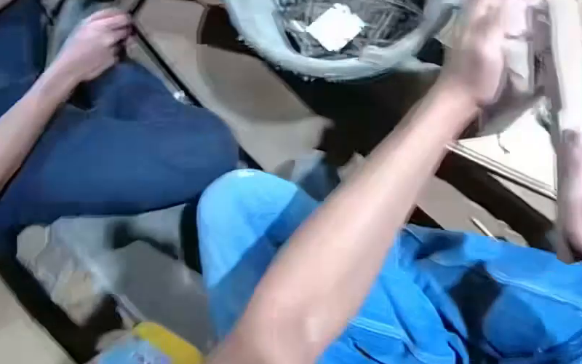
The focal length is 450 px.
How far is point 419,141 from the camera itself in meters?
0.342

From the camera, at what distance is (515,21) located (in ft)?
1.107

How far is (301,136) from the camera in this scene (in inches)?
26.31

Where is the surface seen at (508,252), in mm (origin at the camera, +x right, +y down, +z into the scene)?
(267, 98, 514)

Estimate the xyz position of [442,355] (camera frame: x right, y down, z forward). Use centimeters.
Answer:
(17.0, 21.9, 50.1)

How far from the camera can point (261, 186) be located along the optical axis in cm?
48.6

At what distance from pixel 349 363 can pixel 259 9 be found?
0.442 metres

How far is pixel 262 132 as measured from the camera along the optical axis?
676mm

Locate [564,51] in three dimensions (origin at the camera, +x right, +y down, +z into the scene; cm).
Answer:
(22.1, -10.3, 30.4)

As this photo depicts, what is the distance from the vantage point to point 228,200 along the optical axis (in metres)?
0.464

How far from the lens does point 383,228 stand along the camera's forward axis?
332 mm

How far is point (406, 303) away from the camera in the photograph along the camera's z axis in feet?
1.696

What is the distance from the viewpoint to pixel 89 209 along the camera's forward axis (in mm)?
652
